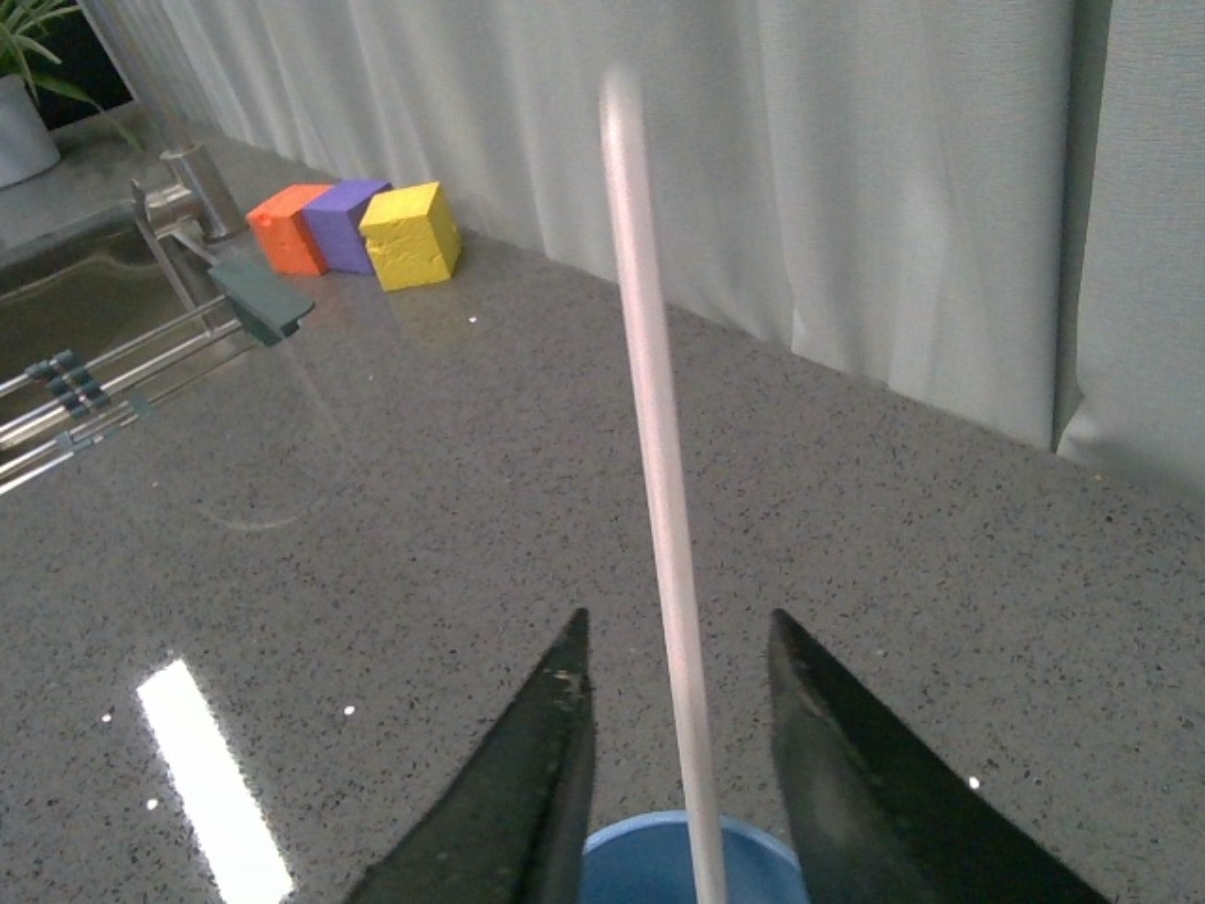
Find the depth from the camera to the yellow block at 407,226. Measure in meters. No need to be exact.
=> It's about 0.59 meters away.
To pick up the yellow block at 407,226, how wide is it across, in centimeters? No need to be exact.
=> Looks like 8 centimeters.
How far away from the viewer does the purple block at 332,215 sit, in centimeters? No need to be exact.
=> About 62 centimeters.
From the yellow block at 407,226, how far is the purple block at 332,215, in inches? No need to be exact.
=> Somewhere around 3 inches.
